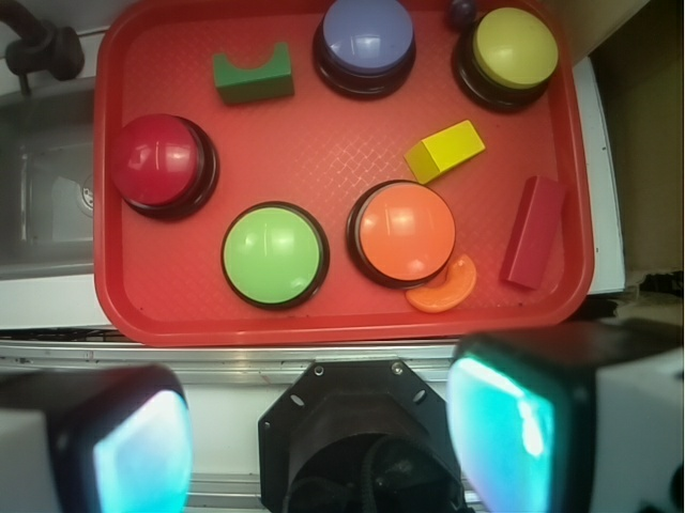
> How far is the spot at pixel [435, 72] from me, looking through this camera (inches)?
12.4 in.
> I want to know how far the spot at pixel [445, 16] is from the camera. In inches, please.
12.4 in, roughly.
> What's the range from the camera to the spot at pixel [533, 265] (inches)?
11.7 in.
> How far away does the spot at pixel [476, 121] sit from the point where this was shot (inches)?
12.3 in, roughly.
> Tell me how far it is between the spot at pixel [435, 72] and the spot at pixel [476, 121]. In inches, please.
Looks like 2.3 in.
> So how far away from us is the spot at pixel [560, 154] in this picture (inches)?
It's roughly 12.2 in from the lens.
> what is distance of the spot at pixel [446, 164] to the camera
In inches, please.
Estimated at 11.4 in.
